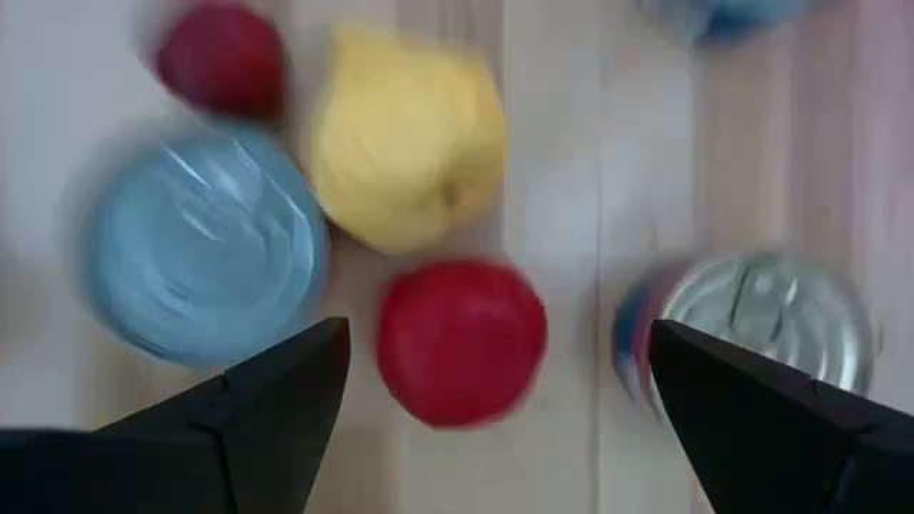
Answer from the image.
Is the gap between the fingertips and the fruit located at 461,330 smaller than 100 mm? Yes.
Check whether the can located at 763,299 lies right of the TCP. Yes.
Looking down the gripper's axis, how far ahead of the tips is the can located at 763,299? Roughly is fine. Use a full sentence. Along where the gripper points, the separation between its tips and the can located at 763,299 is 63 mm.
